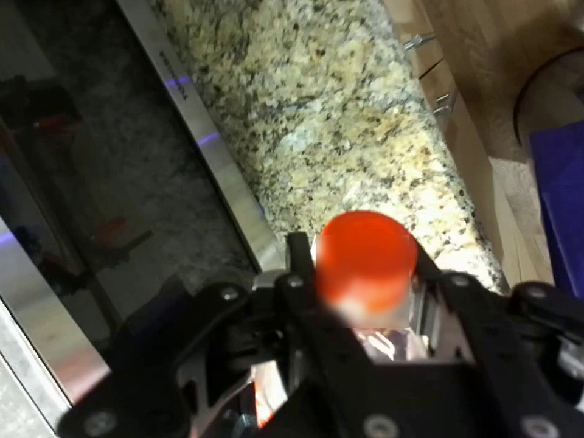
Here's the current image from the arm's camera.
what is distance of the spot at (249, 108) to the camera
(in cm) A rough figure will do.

Somewhere near 45 cm.

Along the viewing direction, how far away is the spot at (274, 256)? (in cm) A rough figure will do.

45 cm.

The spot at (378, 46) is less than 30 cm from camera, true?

No.

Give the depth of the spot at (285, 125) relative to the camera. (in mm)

Estimated at 444 mm.

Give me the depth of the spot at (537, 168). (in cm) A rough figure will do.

The spot at (537, 168) sits about 49 cm away.

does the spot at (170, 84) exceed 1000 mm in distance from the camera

No.

